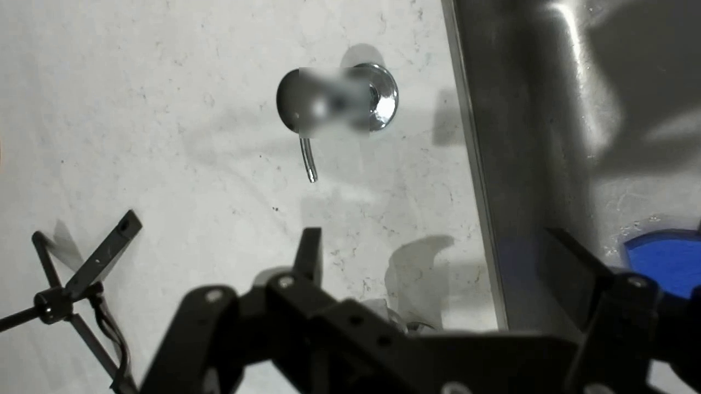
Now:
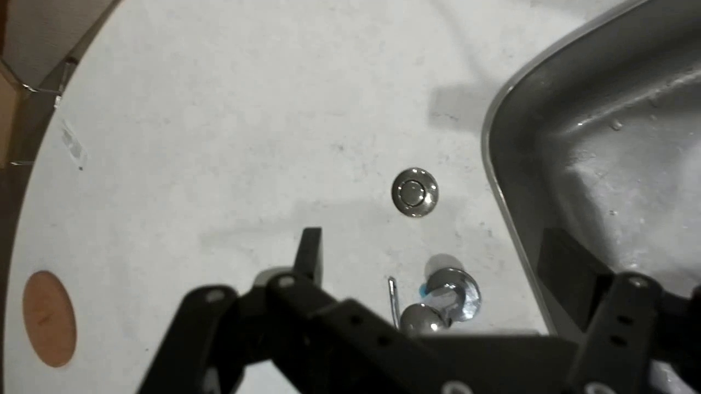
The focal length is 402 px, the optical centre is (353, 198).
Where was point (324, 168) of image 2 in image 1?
out of view
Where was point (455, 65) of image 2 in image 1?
out of view
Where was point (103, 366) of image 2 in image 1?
[24, 179]
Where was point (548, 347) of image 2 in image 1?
on the gripper
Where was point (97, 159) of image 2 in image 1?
out of view
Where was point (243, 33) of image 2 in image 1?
out of view
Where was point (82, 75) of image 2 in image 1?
out of view
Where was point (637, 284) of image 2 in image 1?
on the gripper
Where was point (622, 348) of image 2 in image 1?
on the gripper
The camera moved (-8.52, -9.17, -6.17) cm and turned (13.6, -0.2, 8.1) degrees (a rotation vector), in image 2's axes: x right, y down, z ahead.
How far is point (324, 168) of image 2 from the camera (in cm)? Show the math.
In image 1: out of view, so can't triangulate
Depth: about 42.6 cm
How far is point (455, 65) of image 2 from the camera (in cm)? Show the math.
In image 1: out of view, so can't triangulate
Depth: about 34.9 cm
